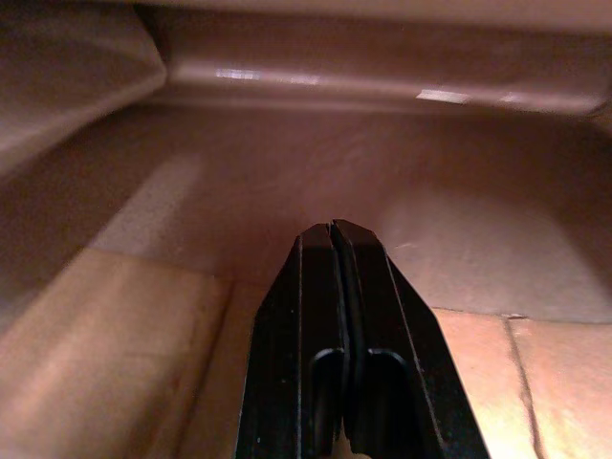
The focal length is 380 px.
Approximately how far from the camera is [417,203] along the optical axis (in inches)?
4.78

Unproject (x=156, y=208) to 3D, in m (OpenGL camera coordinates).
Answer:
(-0.045, 0.006, -0.118)

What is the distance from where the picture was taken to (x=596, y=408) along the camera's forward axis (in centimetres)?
8.2

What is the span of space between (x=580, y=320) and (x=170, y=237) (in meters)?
0.113

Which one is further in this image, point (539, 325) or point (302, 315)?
point (539, 325)

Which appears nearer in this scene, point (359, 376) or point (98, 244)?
point (359, 376)

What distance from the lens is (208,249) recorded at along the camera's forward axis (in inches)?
4.25

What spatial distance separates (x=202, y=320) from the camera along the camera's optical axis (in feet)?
0.307

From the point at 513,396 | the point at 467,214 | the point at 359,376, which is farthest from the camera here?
the point at 467,214

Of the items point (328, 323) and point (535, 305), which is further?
point (535, 305)

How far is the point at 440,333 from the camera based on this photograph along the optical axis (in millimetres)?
62

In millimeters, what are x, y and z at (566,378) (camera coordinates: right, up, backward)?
(61, -35, -86)

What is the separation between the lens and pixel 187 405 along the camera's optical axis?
3.10 inches

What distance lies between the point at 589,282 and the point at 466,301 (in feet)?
0.118

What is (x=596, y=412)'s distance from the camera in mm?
82

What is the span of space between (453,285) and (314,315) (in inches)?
2.24

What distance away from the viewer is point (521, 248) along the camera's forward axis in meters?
0.110

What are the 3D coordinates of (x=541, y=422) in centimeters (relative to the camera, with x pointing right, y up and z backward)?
(5.2, -4.1, -8.0)

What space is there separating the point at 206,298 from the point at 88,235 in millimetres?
43

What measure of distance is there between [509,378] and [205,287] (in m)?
0.077

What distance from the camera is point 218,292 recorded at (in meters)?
0.099

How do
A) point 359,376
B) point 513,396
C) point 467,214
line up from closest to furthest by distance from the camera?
point 359,376
point 513,396
point 467,214
